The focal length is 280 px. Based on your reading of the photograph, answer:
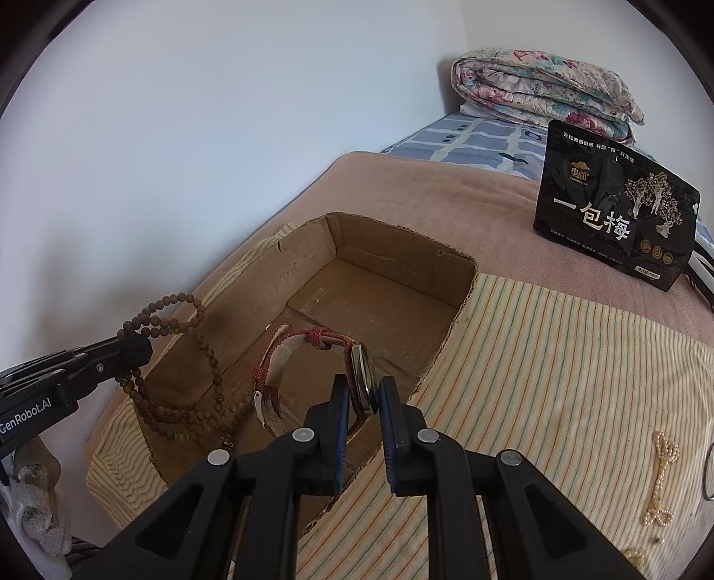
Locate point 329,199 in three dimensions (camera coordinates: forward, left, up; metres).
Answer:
(0.422, 0.049, 0.180)

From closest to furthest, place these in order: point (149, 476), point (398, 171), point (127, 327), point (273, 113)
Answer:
point (127, 327) < point (149, 476) < point (273, 113) < point (398, 171)

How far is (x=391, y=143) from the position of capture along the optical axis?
0.64 metres

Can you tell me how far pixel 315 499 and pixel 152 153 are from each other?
0.41m

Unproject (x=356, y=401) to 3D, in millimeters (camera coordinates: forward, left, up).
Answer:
(109, 1, -37)

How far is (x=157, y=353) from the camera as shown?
0.28 m

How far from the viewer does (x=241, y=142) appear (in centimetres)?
33.4

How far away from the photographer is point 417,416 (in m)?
0.09

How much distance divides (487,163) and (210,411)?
60.8 cm

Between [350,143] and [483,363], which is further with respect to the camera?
[350,143]

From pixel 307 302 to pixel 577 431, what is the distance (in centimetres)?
27.1

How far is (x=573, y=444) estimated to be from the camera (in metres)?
0.14

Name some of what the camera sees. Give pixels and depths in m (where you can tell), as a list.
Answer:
- glossy black plastic pouch [616,214]
- open cardboard box [393,286]: 0.264 m
- watch [362,379]: 0.109 m
- striped woven cloth [558,357]: 0.188 m

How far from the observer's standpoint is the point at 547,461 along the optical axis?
141mm

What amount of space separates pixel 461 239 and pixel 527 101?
845mm

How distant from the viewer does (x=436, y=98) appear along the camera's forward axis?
74.0cm

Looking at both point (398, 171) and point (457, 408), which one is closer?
point (457, 408)

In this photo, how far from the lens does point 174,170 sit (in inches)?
10.65
